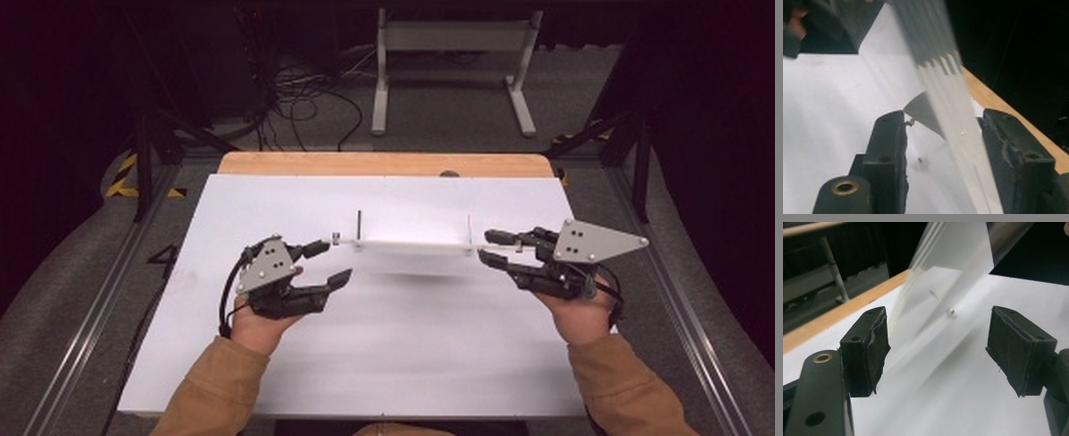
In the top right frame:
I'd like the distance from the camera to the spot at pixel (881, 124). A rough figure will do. 10 cm
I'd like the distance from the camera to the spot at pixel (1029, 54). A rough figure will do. 163 cm
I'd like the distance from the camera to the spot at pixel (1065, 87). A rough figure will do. 157 cm
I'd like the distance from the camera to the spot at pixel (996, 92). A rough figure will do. 175 cm
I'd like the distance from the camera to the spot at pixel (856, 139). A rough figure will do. 42 cm
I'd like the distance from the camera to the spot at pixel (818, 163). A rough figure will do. 37 cm
